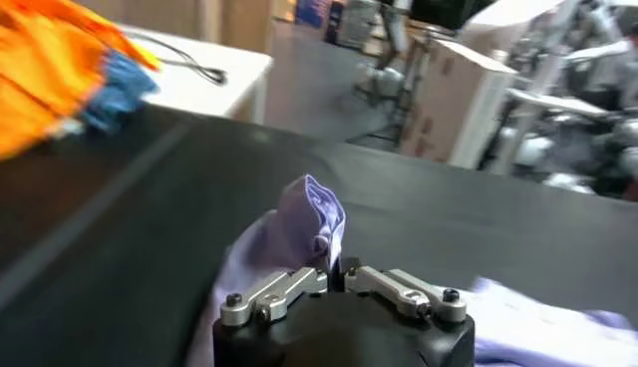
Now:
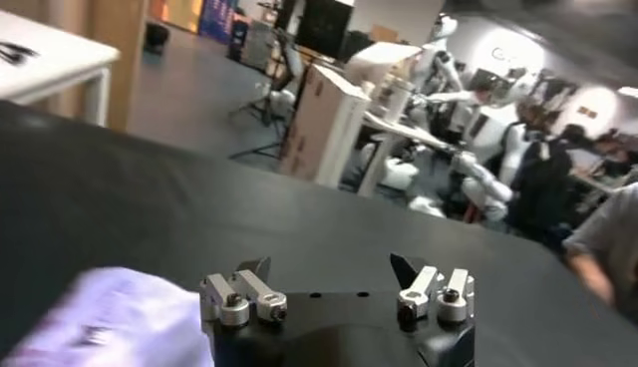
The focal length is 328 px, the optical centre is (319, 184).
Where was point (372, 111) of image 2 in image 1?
[511, 84]
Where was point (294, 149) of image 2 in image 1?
[417, 131]
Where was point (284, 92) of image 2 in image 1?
[388, 70]
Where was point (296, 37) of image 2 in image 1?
[408, 11]
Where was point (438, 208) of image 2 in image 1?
[586, 186]
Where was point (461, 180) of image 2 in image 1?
[618, 152]
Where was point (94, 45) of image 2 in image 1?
[255, 55]
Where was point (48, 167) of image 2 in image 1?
[292, 175]
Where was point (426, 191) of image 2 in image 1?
[561, 167]
